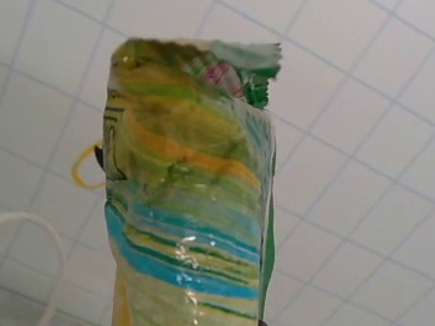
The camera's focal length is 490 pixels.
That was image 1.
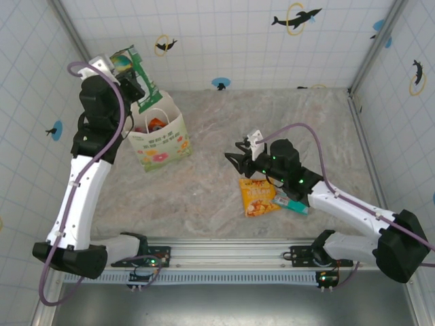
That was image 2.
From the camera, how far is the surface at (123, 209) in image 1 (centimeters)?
6.8
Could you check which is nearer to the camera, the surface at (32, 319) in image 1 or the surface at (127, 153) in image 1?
surface at (127, 153) in image 1
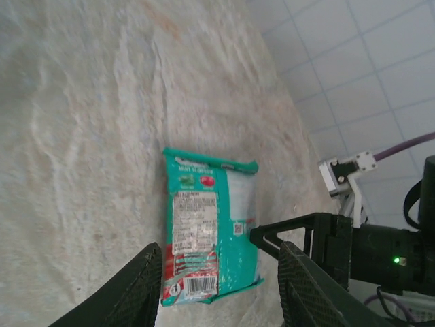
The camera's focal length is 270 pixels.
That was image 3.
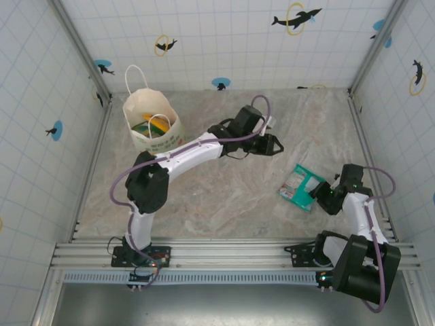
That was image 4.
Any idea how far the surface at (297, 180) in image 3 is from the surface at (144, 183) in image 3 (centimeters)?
26.4
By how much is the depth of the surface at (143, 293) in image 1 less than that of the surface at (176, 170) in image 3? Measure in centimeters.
19.7
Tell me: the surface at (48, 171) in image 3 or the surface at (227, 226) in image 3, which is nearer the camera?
surface at (48, 171) in image 3
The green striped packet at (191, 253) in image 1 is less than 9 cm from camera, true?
yes
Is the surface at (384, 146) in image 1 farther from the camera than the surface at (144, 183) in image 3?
yes
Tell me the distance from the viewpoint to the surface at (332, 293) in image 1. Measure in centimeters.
63.5
